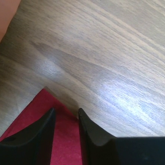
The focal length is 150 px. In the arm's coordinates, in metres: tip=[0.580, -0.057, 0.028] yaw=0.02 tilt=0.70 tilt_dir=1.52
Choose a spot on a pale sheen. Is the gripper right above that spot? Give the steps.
Pale sheen: at (117, 87)
Spot straight below the gripper: (65, 110)
Error right in the image ≈ 0.051 m
Error up in the image ≈ 0.023 m
Image right, in the arm's axes = (cos(yaw), sin(yaw)) = (cos(0.02), sin(0.02)) = (1.000, 0.020)
Image up, in the arm's axes = (-sin(yaw), cos(yaw)) = (-0.020, 1.000)
Move = error right * image right + error up * image up = 0.051 * (1.000, 0.020) + 0.023 * (-0.020, 1.000) = (0.051, 0.024) m
New position = tip + move = (0.580, -0.057) + (0.051, 0.024) = (0.631, -0.033) m
Length of the move = sqrt(0.051^2 + 0.024^2) = 0.056 m
Lined up (within 0.02 m)? 0.056 >= 0.02, so no
